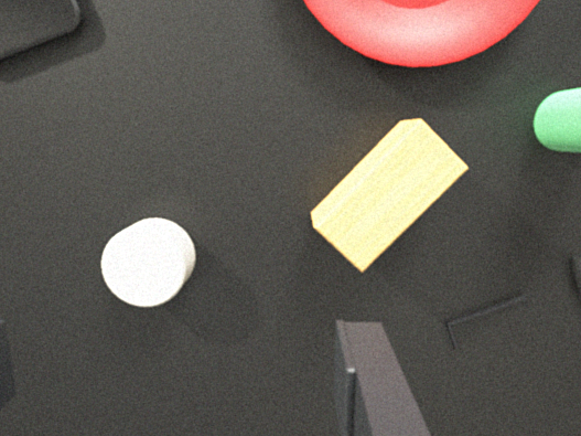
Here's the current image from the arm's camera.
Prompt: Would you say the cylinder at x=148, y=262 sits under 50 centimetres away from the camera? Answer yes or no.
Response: yes

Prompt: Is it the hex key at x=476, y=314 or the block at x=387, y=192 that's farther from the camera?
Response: hex key

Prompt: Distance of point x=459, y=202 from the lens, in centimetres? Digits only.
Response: 24.7

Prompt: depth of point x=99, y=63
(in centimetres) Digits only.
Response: 23.4

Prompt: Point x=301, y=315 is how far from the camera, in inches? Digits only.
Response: 10.3

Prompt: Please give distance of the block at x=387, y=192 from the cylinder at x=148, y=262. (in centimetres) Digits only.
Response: 13.5

